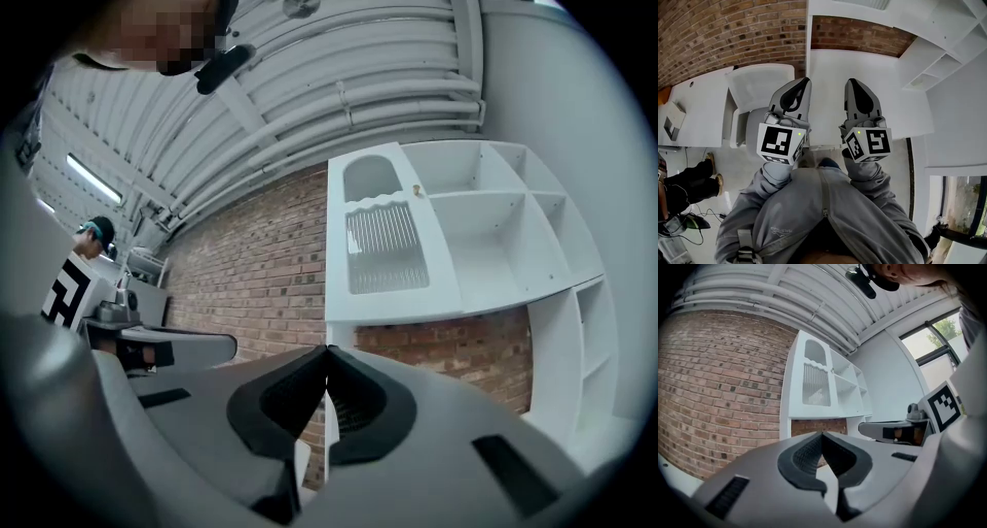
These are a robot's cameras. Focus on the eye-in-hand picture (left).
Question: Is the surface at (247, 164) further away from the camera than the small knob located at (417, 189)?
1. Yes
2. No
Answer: 1

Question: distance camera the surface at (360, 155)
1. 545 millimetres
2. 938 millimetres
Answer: 1

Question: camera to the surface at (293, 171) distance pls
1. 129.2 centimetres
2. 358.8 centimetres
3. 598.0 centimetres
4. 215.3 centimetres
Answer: 1

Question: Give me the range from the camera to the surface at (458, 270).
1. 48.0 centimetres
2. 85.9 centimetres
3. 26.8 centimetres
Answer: 1

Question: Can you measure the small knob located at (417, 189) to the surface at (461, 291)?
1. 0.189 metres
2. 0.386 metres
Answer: 2

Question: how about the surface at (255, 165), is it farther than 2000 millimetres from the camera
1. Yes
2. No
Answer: 2

